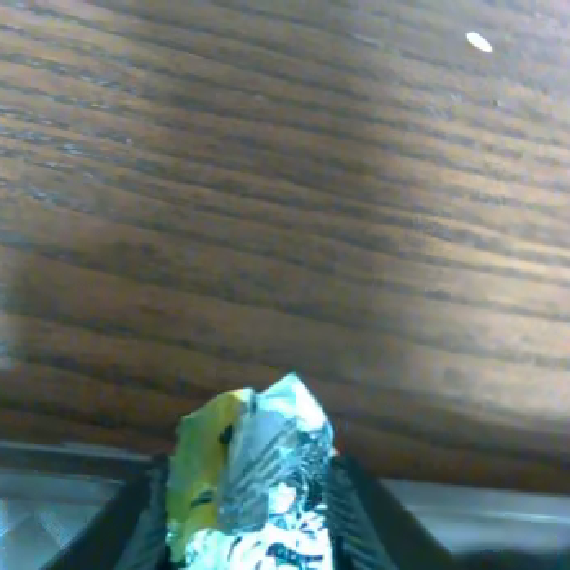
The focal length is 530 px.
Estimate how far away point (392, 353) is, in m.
0.126
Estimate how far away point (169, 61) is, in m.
0.116
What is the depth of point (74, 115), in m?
0.112
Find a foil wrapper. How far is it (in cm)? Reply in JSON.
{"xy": [249, 536], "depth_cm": 7.6}
